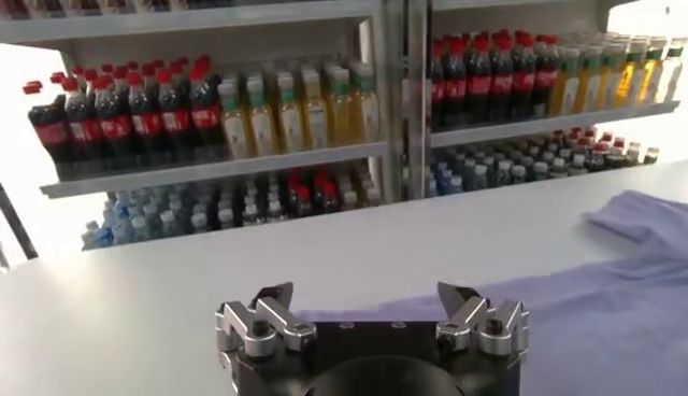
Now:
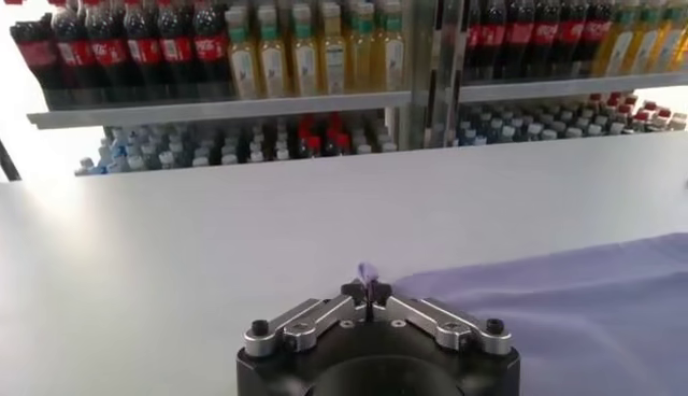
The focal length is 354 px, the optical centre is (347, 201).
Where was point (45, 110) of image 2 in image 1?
[56, 181]
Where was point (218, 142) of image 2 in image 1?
[215, 197]
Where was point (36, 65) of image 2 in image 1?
[49, 143]
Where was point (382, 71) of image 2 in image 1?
[360, 125]
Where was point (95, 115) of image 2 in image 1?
[100, 183]
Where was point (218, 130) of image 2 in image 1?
[214, 186]
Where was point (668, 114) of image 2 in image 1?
[622, 144]
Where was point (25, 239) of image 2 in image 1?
[65, 305]
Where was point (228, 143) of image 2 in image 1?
[224, 198]
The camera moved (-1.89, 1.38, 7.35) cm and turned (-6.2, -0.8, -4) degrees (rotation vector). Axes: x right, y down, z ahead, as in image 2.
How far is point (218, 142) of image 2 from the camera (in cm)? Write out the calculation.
Same point in image 1: (215, 197)
Lens distortion: small
With the camera's turn undone = (215, 197) rotated by (6.2, 0.8, 4) degrees = (221, 150)
Parallax in y = 150 - 142 = 8 px, too small to triangulate
Estimated depth ≈ 105.4 cm
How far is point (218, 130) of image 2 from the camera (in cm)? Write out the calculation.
Same point in image 1: (214, 186)
Lens distortion: small
With the camera's turn undone = (214, 186) rotated by (6.2, 0.8, 4) degrees = (221, 138)
Parallax in y = 138 - 130 = 8 px, too small to triangulate
Estimated depth ≈ 109.3 cm
